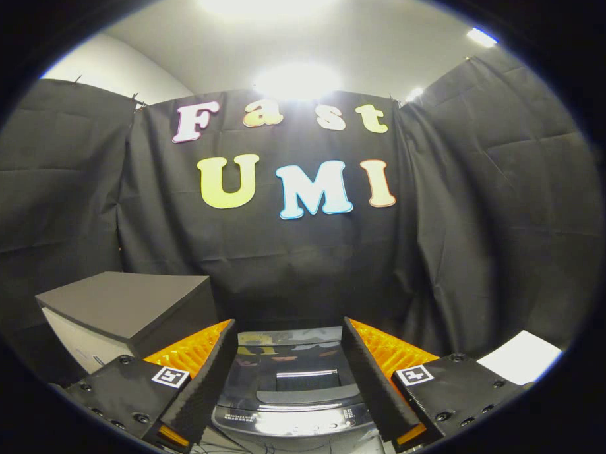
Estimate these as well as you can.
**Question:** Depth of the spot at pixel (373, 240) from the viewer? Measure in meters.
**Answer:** 0.944

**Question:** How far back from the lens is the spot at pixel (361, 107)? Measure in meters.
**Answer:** 1.080

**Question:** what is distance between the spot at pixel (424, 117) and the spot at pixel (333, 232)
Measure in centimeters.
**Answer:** 92.2

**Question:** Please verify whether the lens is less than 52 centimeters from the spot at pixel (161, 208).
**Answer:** no

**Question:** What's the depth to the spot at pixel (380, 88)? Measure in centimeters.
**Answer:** 182.1

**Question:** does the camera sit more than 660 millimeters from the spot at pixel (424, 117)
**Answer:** yes

